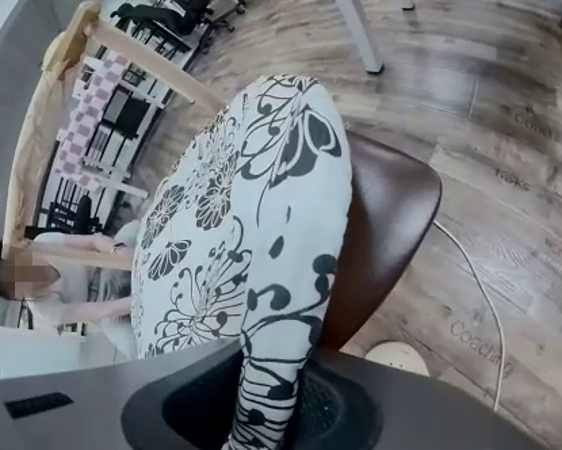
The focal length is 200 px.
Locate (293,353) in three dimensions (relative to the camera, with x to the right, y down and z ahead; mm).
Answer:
(6, 52, 74)

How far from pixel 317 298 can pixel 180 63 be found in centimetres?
326.6

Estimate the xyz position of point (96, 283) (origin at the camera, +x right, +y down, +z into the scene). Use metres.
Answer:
(-0.882, 0.272, 0.723)

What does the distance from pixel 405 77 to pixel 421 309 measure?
751 mm

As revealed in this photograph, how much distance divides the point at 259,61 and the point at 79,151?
4.691ft

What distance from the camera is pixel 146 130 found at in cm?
219.0

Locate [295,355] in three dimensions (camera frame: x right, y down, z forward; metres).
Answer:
(0.007, 0.053, 0.074)

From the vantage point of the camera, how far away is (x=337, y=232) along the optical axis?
7.9 cm

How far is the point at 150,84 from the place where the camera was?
2.091 metres

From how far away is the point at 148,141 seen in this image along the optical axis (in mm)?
2111

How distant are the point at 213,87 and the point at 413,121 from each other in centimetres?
151.6

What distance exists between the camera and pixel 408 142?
56.2 centimetres

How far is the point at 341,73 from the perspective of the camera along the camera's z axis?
0.767 m

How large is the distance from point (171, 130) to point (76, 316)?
176.1 cm

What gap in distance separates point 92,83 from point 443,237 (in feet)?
6.727

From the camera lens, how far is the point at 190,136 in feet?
4.599

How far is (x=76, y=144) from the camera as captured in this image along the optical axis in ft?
3.322

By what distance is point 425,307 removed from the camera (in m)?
0.438
